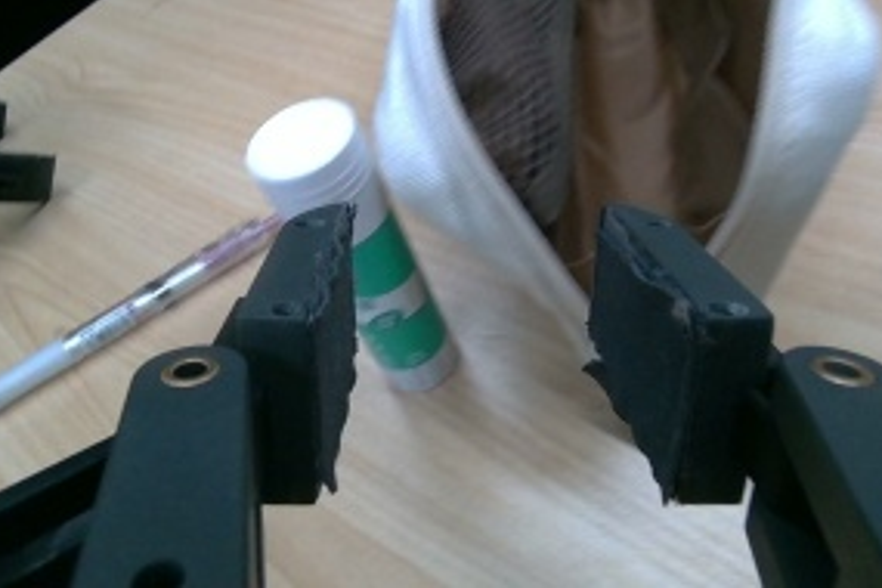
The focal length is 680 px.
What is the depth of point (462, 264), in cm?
23.6
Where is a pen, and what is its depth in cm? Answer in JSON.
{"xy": [249, 236], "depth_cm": 26.7}
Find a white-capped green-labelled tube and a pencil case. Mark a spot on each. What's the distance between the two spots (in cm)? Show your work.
White-capped green-labelled tube: at (307, 153), depth ≈ 14.4 cm
Pencil case: at (632, 57), depth ≈ 27.8 cm
Offset in the image plane ≈ 12.4 cm
Depth offset = 27.8 - 14.4 = 13.4 cm
Distance = √(offset in the image plane² + depth offset²) = √(12.4² + 13.4²) = 18.3 cm
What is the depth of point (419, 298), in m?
0.18
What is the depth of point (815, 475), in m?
0.06
